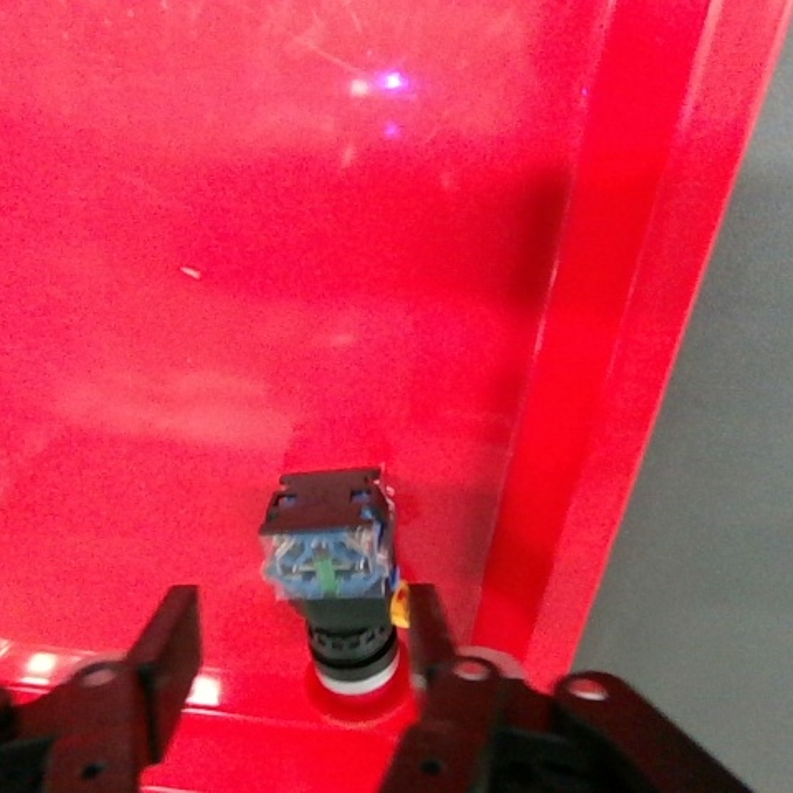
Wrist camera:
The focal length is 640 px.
Q1. What distance separates the shallow red plastic tray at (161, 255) from the camera?
a) 9 centimeters b) 17 centimeters
A1. b)

Q2. What would it take, sideways and vertically, for the arm to point at the shallow red plastic tray?
a) 4 centimeters to the right; 10 centimeters down b) 4 centimeters to the left; 10 centimeters down c) 4 centimeters to the left; 10 centimeters up d) 4 centimeters to the right; 10 centimeters up
A2. c)

